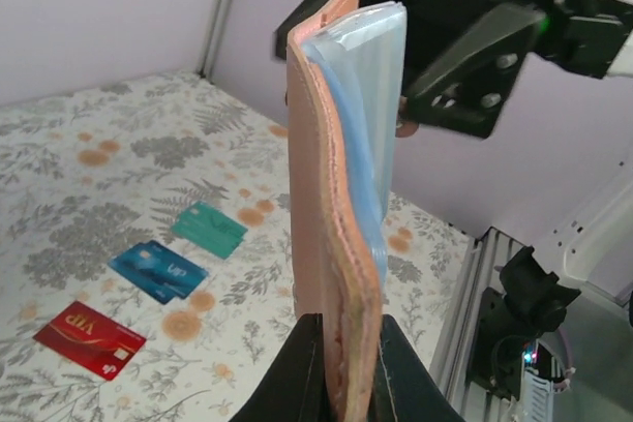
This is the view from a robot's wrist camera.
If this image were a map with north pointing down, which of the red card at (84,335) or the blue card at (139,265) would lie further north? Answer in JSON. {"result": "the red card"}
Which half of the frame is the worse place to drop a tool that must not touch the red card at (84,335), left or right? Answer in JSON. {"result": "left"}
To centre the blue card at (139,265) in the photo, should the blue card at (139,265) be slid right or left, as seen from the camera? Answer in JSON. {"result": "right"}
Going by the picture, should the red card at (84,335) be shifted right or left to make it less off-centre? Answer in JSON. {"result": "right"}
